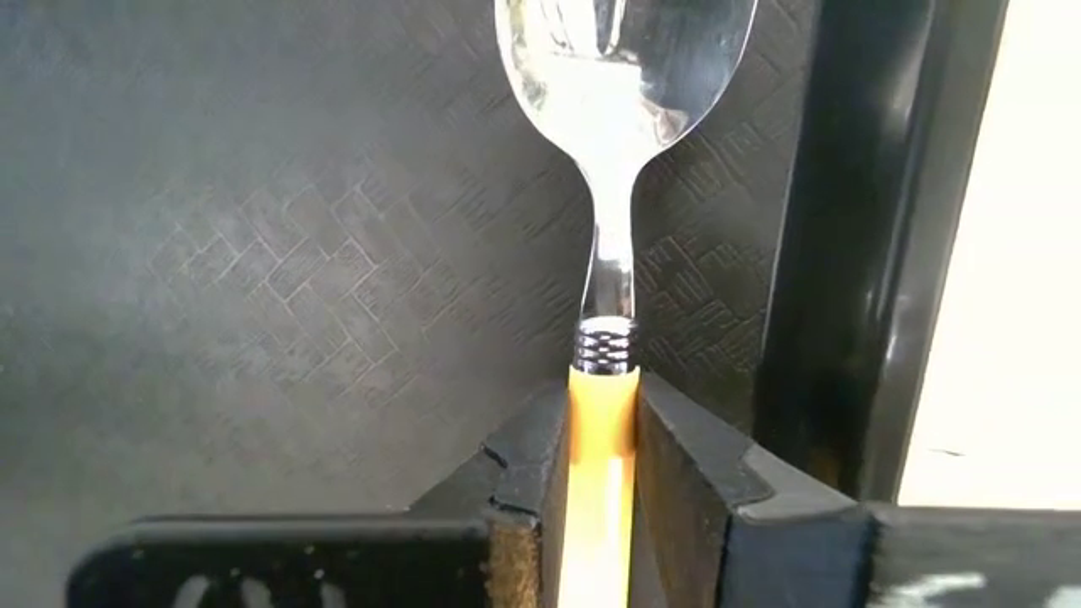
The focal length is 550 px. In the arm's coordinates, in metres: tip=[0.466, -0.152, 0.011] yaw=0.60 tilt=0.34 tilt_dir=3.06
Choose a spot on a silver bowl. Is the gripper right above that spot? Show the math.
Silver bowl: pixel (629, 76)
Where the gripper would land: (602, 399)
Offset right in the image ≈ 0.005 m
Offset up in the image ≈ 0.058 m
Image right, in the arm's axes = (cos(yaw), sin(yaw)) = (cos(0.60), sin(0.60)) = (0.825, 0.565)
Image up, in the arm's axes = (-sin(yaw), cos(yaw)) = (-0.565, 0.825)
Move = offset right * image right + offset up * image up = 0.005 * (0.825, 0.565) + 0.058 * (-0.565, 0.825) = (-0.029, 0.051) m
Target = tip + move = (0.466, -0.152) + (-0.029, 0.051) = (0.437, -0.101) m
Distance to move = sqrt((-0.029)^2 + 0.051^2) = 0.059 m
Lined up (within 0.02 m)? 0.059 >= 0.02, so no
